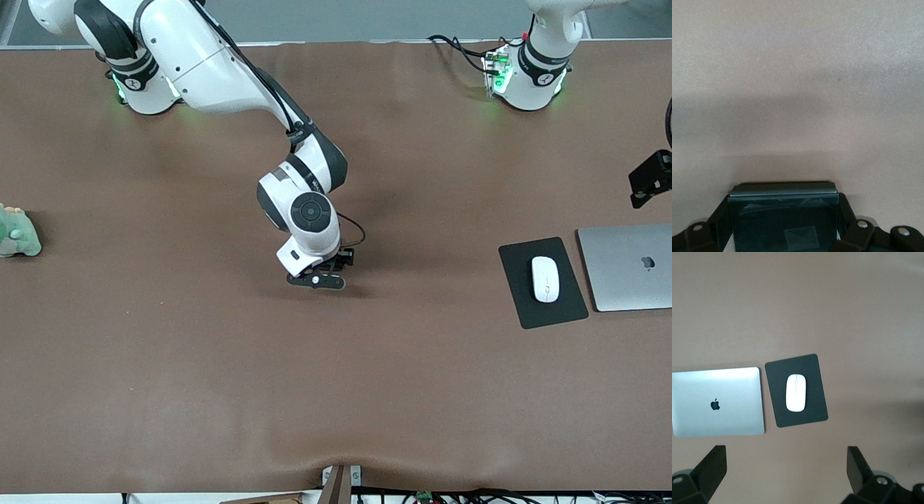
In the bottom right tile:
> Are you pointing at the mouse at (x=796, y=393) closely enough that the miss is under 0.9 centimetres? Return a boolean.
false
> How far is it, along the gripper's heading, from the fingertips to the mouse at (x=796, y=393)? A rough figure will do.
18 inches
